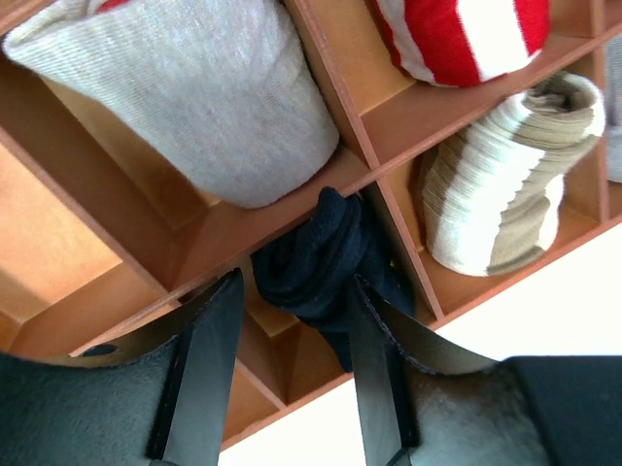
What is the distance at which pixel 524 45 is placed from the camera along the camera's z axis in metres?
0.116

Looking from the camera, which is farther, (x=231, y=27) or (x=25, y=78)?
(x=25, y=78)

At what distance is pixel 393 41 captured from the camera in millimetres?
131

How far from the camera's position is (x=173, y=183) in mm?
149

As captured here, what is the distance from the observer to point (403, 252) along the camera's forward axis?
144mm

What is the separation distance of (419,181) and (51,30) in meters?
0.129

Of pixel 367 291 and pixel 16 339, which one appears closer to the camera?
pixel 367 291

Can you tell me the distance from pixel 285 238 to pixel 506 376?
0.325ft

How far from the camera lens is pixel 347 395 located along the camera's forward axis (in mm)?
260

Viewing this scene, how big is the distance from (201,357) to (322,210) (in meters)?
0.054

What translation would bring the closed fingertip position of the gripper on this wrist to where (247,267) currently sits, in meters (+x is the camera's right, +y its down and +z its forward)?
(-0.022, -0.003, 0.023)

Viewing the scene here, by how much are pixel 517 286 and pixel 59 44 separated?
0.863 feet

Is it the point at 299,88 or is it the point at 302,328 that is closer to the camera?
the point at 299,88

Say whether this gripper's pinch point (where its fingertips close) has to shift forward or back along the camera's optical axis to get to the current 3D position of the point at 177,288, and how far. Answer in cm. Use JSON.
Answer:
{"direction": "back", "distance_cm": 2.5}

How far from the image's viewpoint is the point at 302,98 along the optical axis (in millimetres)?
116

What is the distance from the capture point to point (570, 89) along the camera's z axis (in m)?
0.123

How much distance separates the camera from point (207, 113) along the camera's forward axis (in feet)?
0.324

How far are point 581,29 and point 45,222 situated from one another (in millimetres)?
198

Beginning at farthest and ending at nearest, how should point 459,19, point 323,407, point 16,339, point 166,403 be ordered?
1. point 323,407
2. point 16,339
3. point 459,19
4. point 166,403

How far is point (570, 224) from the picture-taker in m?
0.162

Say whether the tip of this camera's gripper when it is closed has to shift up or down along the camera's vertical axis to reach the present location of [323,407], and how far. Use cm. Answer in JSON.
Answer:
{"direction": "down", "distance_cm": 10.1}

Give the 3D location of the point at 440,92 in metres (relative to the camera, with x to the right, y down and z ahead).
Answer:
(0.046, -0.050, 0.133)

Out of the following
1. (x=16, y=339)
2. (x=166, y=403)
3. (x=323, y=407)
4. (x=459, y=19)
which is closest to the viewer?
(x=166, y=403)

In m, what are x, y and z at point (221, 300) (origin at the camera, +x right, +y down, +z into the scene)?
(-0.026, 0.019, 0.112)

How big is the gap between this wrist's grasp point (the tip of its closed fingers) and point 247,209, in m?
0.034

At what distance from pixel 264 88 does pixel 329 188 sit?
1.35 inches

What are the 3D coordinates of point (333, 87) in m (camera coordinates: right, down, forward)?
(0.007, -0.041, 0.105)
